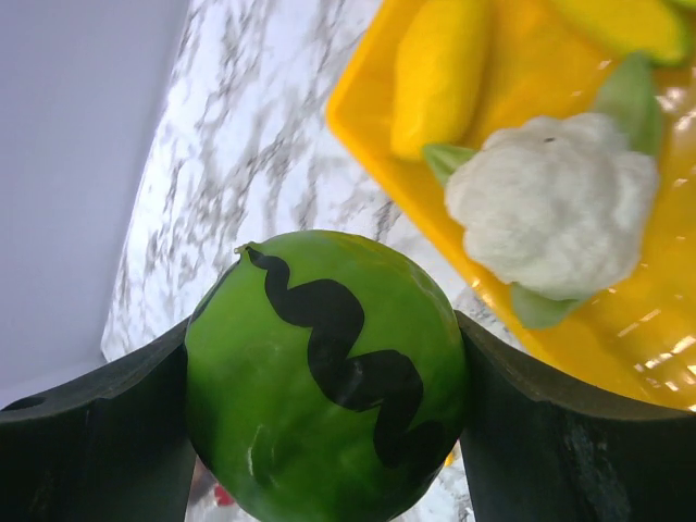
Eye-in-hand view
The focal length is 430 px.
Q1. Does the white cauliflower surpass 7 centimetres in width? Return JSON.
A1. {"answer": true}

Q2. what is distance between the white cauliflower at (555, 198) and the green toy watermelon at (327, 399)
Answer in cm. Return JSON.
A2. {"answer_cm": 19.1}

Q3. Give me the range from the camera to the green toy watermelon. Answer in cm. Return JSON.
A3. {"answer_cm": 8.6}

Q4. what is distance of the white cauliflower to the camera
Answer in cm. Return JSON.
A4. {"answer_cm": 22.6}

